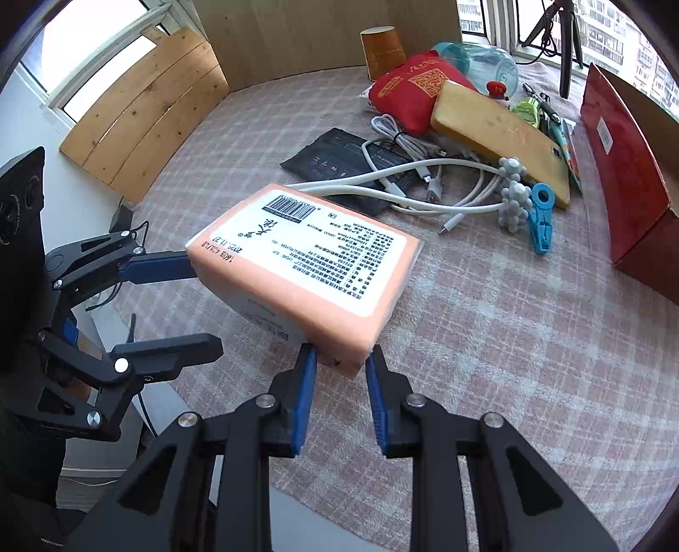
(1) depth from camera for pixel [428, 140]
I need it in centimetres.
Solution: ~20.0 centimetres
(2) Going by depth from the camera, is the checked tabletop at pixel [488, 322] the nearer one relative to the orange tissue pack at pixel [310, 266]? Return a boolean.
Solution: false
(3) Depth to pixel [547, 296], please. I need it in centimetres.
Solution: ~14.3 centimetres
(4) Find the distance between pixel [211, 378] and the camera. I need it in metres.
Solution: ~0.207 metres
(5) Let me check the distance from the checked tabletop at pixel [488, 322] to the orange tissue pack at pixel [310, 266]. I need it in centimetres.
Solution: ~12.2 centimetres
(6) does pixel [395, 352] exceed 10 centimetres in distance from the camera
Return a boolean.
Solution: true
